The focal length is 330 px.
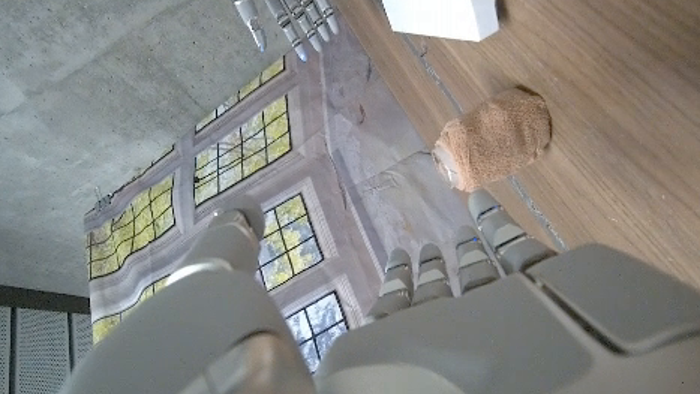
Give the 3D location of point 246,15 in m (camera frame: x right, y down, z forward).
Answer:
(-0.135, -0.220, 0.471)

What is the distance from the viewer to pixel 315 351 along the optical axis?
612 millimetres

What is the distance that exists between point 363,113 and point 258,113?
304 millimetres

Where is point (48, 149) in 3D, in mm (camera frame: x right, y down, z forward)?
(-855, -121, 1039)

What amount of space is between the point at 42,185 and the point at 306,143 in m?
0.895

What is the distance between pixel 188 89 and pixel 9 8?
371mm

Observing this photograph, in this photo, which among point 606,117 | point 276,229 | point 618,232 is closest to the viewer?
point 606,117

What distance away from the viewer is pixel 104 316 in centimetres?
85.1

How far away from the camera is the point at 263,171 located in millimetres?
834

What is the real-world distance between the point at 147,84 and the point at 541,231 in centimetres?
107.6

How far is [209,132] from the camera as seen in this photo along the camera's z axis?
970 millimetres

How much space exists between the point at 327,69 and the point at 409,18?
55.3cm

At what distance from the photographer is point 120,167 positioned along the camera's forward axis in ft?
3.875

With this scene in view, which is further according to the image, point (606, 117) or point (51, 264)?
point (51, 264)

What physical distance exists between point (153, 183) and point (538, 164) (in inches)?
39.08

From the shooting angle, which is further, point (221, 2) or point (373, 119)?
point (221, 2)

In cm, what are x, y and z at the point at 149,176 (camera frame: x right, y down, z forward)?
(-57.1, -5.1, 101.5)

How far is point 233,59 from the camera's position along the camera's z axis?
3.466ft

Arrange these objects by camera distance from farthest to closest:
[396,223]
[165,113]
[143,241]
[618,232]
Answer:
1. [165,113]
2. [143,241]
3. [396,223]
4. [618,232]

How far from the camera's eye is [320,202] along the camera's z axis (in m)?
0.741

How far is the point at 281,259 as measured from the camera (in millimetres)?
714

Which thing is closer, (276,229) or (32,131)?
(276,229)

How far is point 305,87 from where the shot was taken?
0.888 metres
